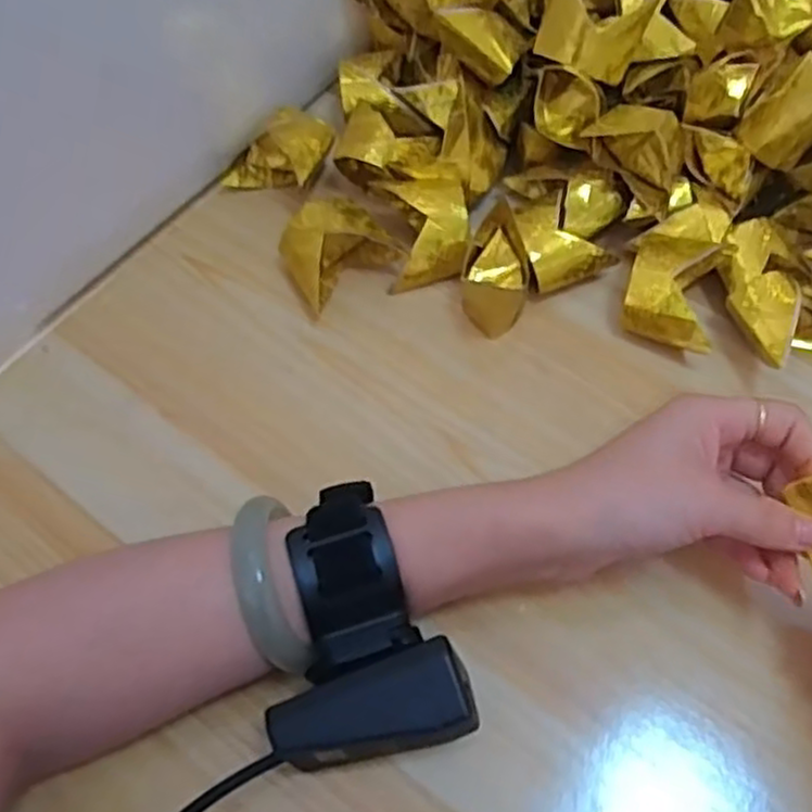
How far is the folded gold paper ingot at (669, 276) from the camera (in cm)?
40.4
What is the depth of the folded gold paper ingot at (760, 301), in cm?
40.2
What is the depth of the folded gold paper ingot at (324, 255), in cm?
40.4
